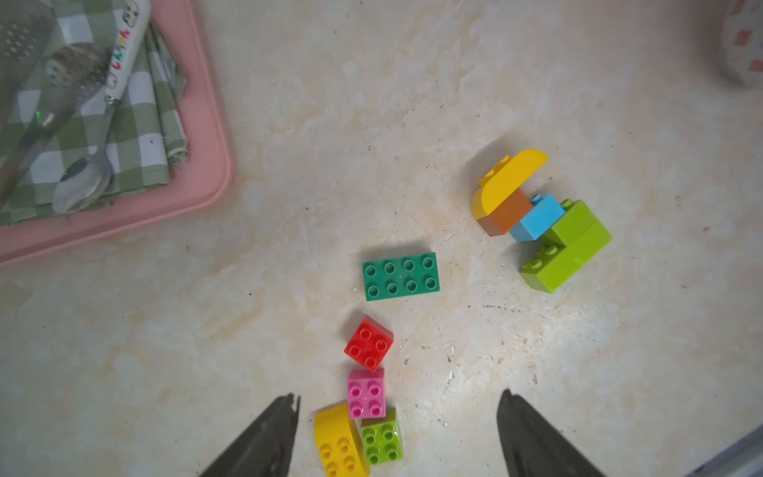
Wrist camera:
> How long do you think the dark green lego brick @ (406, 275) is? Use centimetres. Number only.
6
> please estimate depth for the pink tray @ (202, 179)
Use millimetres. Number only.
236
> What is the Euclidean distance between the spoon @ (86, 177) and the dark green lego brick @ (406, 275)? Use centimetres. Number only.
27
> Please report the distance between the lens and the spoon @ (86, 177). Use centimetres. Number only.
22
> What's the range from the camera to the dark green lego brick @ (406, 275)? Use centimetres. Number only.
22
